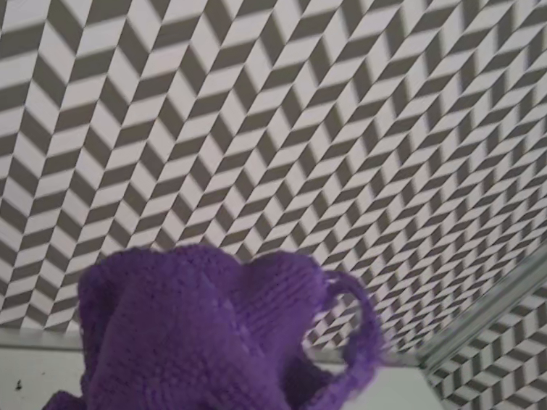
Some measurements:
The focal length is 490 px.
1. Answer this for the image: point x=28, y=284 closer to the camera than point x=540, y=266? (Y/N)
Y.
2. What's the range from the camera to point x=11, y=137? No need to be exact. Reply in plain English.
33 centimetres, roughly.
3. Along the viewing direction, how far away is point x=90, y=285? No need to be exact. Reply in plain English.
10 centimetres from the camera.
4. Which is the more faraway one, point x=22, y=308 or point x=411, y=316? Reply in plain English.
I think point x=411, y=316.
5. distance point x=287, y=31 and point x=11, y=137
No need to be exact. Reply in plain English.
It's about 22 centimetres.
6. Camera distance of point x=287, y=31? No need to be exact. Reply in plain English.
39 centimetres, roughly.
